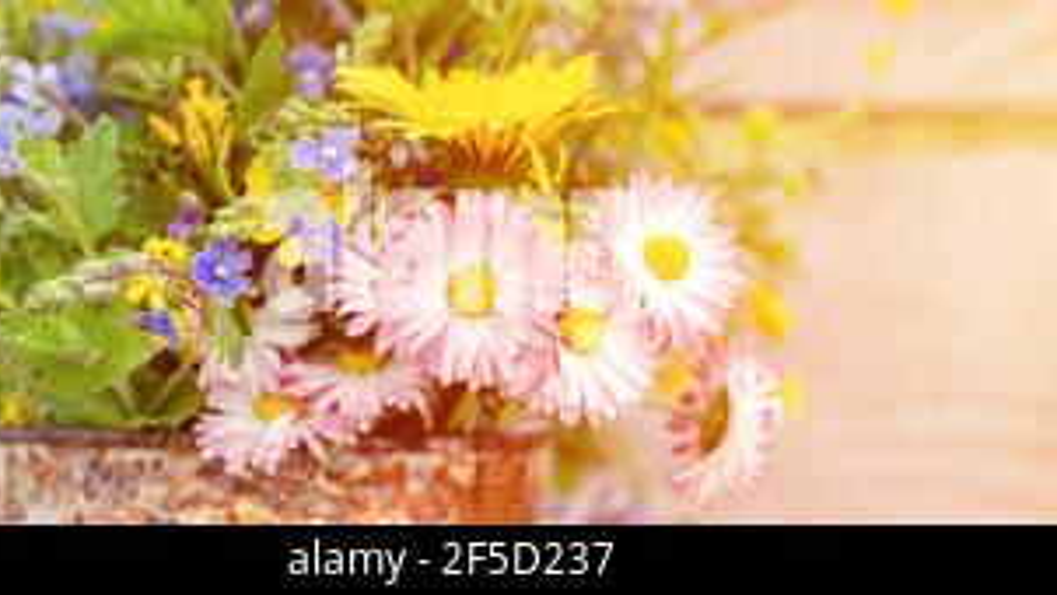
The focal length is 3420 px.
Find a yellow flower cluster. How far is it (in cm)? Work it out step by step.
Position in the image: (481, 106)
Endpoints: (337, 89), (614, 106)
Span in pixels = √((614 - 337)² + (106 - 89)²) = 278 px
True span ≈ 4.4 cm
Distance from the camera = focal length · true span / span in pixels = 3420 · 4.4 / 278 = 54.1 cm
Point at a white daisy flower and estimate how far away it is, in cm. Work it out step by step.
Position in the image: (470, 292)
Endpoints: (432, 376), (512, 204)
Span in pixels = √((512 - 432)² + (376 - 204)²) = 190 px
True span ≈ 3.1 cm
Distance from the camera = focal length · true span / span in pixels = 3420 · 3.1 / 190 = 55.8 cm
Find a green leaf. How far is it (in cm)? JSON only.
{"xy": [78, 362], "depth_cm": 56.1}
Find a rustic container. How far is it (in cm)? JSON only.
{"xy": [264, 498], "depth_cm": 58.4}
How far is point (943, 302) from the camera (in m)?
0.745
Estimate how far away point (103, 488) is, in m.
0.590
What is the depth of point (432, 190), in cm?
56.5
